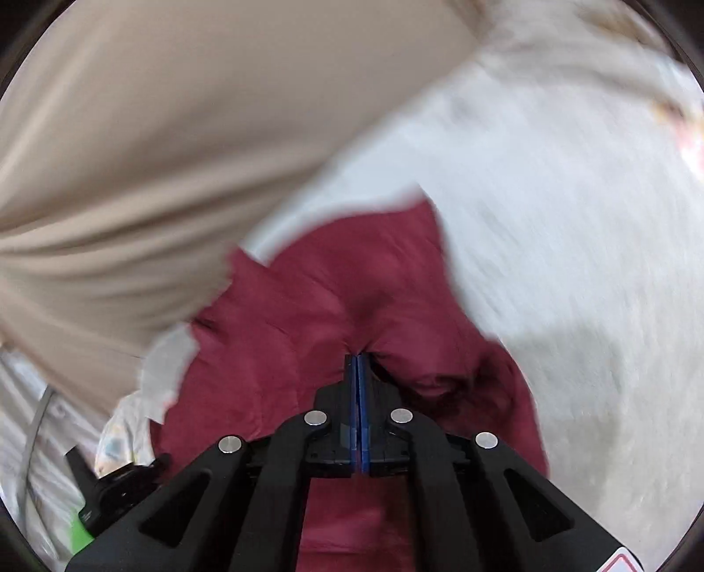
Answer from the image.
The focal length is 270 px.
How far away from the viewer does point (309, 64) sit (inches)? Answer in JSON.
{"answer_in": 9.7}
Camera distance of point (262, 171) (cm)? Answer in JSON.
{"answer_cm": 34.3}
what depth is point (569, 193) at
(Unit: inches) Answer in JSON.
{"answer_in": 5.1}
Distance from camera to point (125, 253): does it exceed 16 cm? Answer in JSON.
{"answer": true}
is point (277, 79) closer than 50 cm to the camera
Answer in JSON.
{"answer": true}
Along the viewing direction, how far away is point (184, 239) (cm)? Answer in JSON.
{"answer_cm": 37.4}
